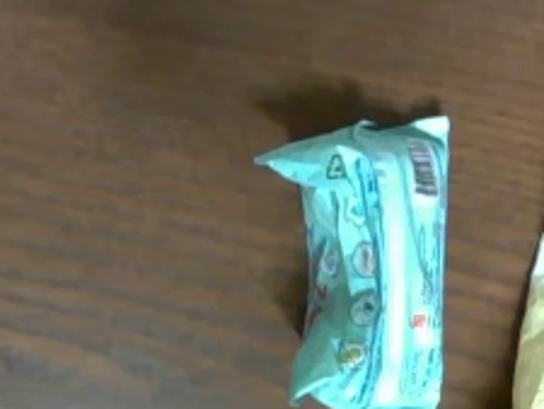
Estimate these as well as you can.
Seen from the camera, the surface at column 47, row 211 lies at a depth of 31.1cm.
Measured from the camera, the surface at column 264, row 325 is 31.7cm away.
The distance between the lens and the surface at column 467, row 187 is 33.3cm.
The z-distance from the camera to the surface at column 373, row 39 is 33.5cm.
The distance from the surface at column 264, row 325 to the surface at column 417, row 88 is 11.7cm.
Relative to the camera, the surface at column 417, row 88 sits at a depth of 33.5cm.
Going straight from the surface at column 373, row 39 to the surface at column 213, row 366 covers 15.0cm.
